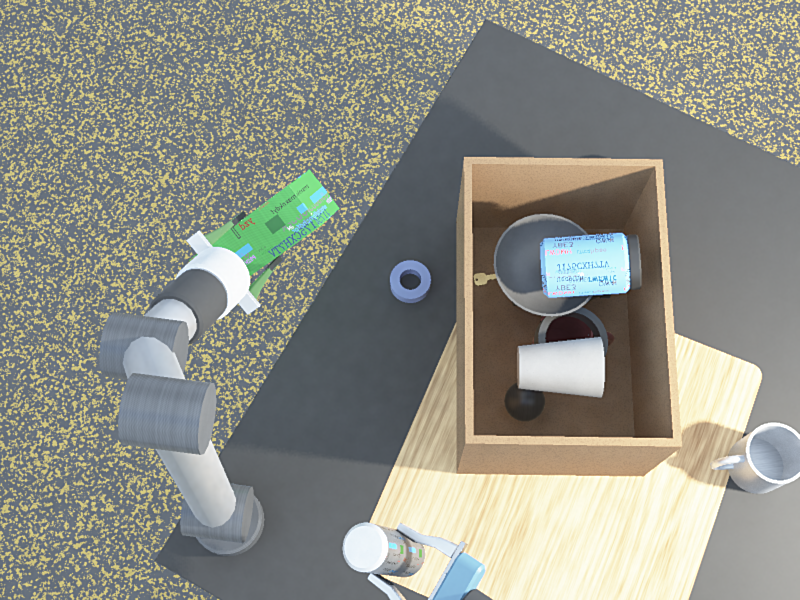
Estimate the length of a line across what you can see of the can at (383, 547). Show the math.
Physical size: about 5.2 cm
Edge pixels: (380, 574), (387, 527)
Size in the image = sqrt((387 - 380)^2 + (574 - 527)^2) = 48 px
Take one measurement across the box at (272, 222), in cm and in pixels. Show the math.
Physical size: about 6.6 cm
Edge pixels: (260, 206), (290, 246)
Size in the image = sqrt((290 - 260)^2 + (246 - 206)^2) = 50 px
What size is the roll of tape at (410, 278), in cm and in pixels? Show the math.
Physical size: about 6.4 cm
Edge pixels: (410, 260), (410, 302)
Size in the image = 302 - 260 = 42 px
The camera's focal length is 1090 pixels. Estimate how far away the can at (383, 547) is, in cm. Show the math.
Depth = focal length * physical size / size in the image = 1090 * 5.2 / 48 = 118.1 cm
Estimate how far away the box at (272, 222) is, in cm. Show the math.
Depth = focal length * physical size / size in the image = 1090 * 6.6 / 50 = 143.9 cm
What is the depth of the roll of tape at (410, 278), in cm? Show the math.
Depth = focal length * physical size / size in the image = 1090 * 6.4 / 42 = 166.1 cm
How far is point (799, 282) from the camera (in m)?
1.603
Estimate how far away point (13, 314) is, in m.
2.473
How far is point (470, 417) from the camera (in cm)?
131.5
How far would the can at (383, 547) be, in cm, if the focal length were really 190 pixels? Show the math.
Depth = focal length * physical size / size in the image = 190 * 5.2 / 48 = 20.6 cm
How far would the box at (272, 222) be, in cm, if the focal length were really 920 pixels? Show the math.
Depth = focal length * physical size / size in the image = 920 * 6.6 / 50 = 121.4 cm
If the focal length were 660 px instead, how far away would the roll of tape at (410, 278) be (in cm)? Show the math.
Depth = focal length * physical size / size in the image = 660 * 6.4 / 42 = 100.6 cm
